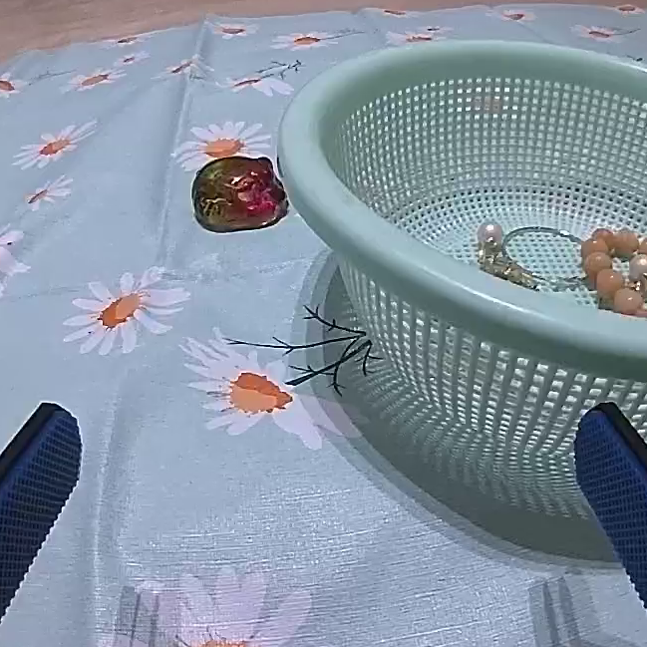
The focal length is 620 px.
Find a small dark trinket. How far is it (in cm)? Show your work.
Position in the image: (239, 192)
Endpoints: (235, 155), (243, 230)
Apparent span = √((243 − 235)² + (230 − 155)²) = 75 px
True span ≈ 3.7 cm
Depth = focal length × true span ÷ apparent span = 620 × 3.7 ÷ 75 = 30.6 cm
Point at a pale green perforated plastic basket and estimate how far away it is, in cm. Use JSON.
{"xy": [412, 147], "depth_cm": 26.2}
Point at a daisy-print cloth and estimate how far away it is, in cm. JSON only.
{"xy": [267, 592], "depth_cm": 14.0}
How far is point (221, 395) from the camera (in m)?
0.198
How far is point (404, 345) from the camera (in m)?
0.165
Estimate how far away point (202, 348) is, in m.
0.220
